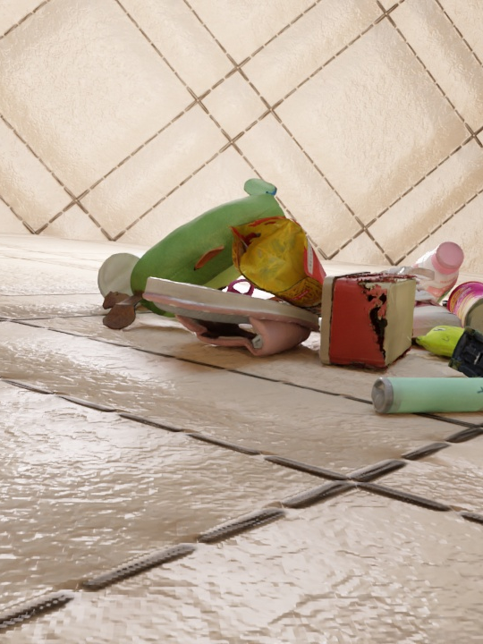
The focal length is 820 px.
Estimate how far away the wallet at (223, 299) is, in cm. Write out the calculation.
Edge pixels: (144, 290), (277, 313)
True span parallel to the image plane ≈ 16.7 cm
Apparent span = √((277 - 144)² + (313 - 290)²) = 135 px
Depth = focal length · true span / apparent span = 820 · 16.7 / 135 = 101.4 cm
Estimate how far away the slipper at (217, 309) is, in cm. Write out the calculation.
Edge pixels: (143, 296), (317, 329)
True span parallel to the image plane ≈ 17.2 cm
Apparent span = √((317 - 143)² + (329 - 296)²) = 177 px
Depth = focal length · true span / apparent span = 820 · 17.2 / 177 = 79.7 cm
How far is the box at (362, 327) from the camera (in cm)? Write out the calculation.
Edge pixels: (369, 272), (369, 369)
True span parallel to the image plane ≈ 9.7 cm
Apparent span = 369 - 272 = 97 px
Depth = focal length · true span / apparent span = 820 · 9.7 / 97 = 82.0 cm
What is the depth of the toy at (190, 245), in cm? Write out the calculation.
Edge pixels: (102, 307), (282, 207)
True span parallel to the image plane ≈ 23.2 cm
Apparent span = √((282 - 102)² + (307 - 207)²) = 206 px
Depth = focal length · true span / apparent span = 820 · 23.2 / 206 = 92.3 cm
